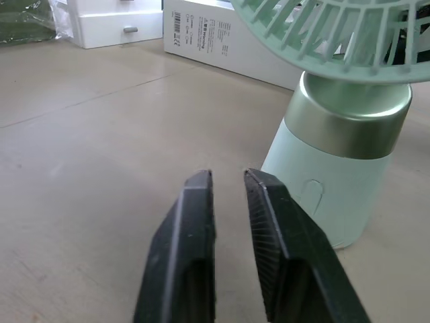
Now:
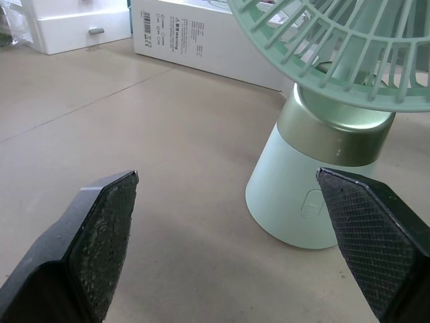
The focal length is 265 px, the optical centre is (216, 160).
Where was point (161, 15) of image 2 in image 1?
[191, 15]
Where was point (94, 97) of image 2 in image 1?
[121, 86]
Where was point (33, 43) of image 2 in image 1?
[73, 38]
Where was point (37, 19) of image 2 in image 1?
[79, 16]
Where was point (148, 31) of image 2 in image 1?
[178, 31]
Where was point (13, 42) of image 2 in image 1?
[57, 37]
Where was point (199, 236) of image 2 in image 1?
hidden
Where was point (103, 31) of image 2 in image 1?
[136, 30]
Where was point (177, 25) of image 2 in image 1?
[205, 25]
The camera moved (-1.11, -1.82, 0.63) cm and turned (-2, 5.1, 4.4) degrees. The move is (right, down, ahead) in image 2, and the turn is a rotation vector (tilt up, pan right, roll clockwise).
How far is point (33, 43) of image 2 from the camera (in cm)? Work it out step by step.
Match in image 1: (73, 38)
Lens distortion: small
Without the rotation = (73, 38) rotated by (2, -5.1, -4.4) degrees = (28, 32)
Parallax in y = 32 - 43 = -11 px
Pixels from centre = 32 - 160 = -128 px
Depth = (focal length × move down - pixels from centre × move ahead) / parallax = (265 × (-1.82) - (-128) × 0.63) / (-11) = (-482.3 - (-80.64)) / (-11) = -401.66 / (-11) = 36.5 cm
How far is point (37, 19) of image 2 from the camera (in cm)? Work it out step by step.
Match in image 1: (79, 16)
Lens distortion: small
Without the rotation = (79, 16) rotated by (2, -5.1, -4.4) degrees = (32, 8)
Parallax in y = 8 - 19 = -11 px
Pixels from centre = 8 - 160 = -152 px
Depth = (focal length × move down - pixels from centre × move ahead) / parallax = (265 × (-1.82) - (-152) × 0.63) / (-11) = (-482.3 - (-95.76)) / (-11) = -386.54 / (-11) = 35.1 cm
